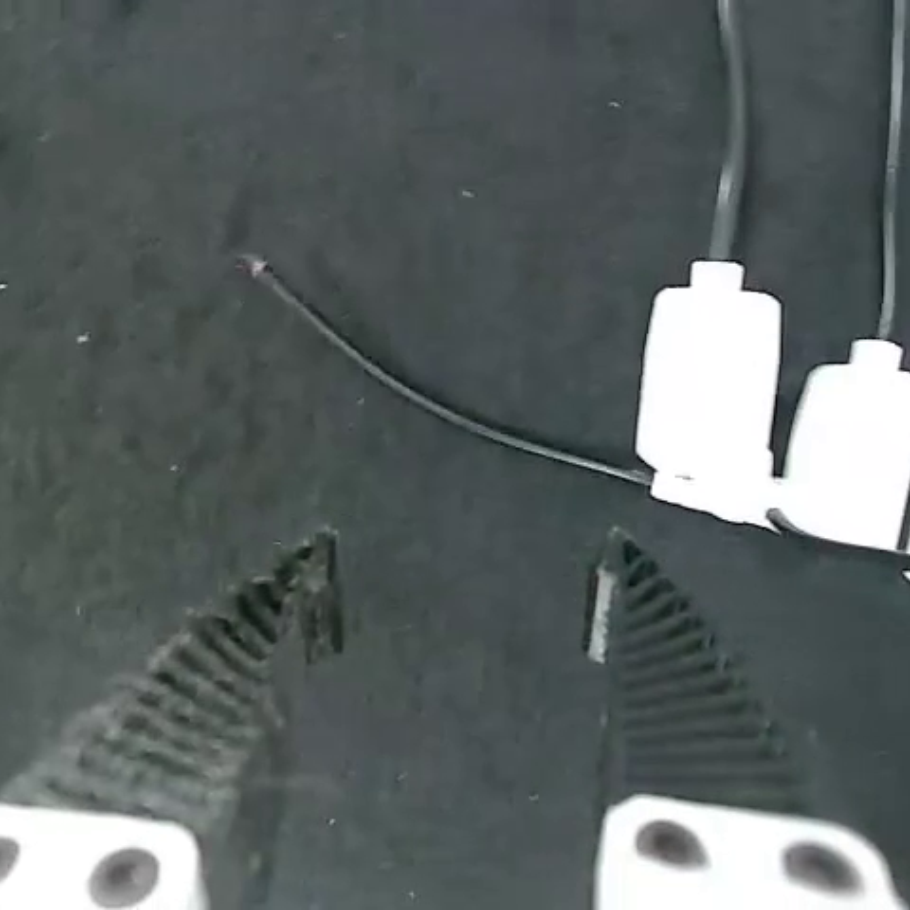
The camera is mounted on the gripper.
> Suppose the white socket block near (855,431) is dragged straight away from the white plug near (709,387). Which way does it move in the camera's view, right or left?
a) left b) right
b) right
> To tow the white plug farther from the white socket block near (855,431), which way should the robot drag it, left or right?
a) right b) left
b) left
